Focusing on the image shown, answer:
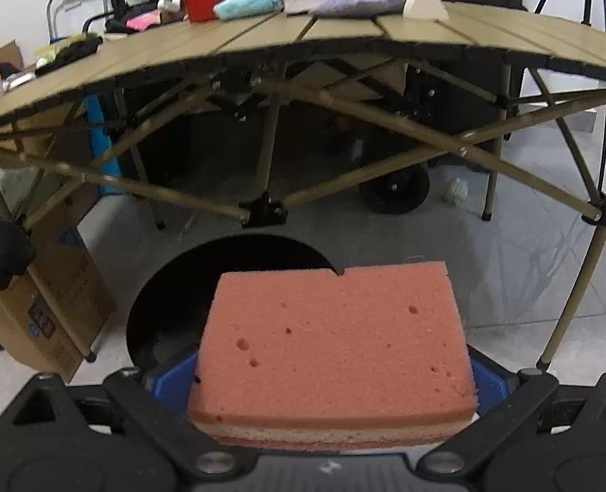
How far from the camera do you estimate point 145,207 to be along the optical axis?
106.8 cm

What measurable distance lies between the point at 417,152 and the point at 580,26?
1.522 feet

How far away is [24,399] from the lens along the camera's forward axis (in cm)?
6.9

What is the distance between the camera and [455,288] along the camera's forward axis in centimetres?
69.9

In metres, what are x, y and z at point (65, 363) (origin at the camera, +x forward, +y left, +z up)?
(0.605, 0.448, -0.212)

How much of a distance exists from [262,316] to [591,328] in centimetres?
70.6

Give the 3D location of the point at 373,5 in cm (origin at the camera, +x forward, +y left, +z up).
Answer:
(32.1, -6.4, 23.4)

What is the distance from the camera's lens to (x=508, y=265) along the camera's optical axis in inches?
28.62

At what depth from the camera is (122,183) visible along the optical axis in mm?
387

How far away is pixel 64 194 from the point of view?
41.6cm

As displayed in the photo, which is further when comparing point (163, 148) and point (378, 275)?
point (163, 148)

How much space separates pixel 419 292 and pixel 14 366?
0.876m

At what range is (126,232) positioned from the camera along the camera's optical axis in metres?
0.982

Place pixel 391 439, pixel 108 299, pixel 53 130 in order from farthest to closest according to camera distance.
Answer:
pixel 108 299 > pixel 53 130 > pixel 391 439

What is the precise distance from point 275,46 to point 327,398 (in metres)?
0.209

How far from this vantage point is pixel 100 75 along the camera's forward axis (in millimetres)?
260

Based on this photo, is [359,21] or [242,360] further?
[359,21]

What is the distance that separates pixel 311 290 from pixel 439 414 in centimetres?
6.5

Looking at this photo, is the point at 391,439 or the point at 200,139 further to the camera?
the point at 200,139

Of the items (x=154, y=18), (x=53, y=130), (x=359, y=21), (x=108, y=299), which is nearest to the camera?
(x=359, y=21)

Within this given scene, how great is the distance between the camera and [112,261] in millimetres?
892

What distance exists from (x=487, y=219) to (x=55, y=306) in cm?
92.0

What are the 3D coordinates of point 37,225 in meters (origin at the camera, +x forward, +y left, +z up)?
(0.530, 0.436, 0.036)
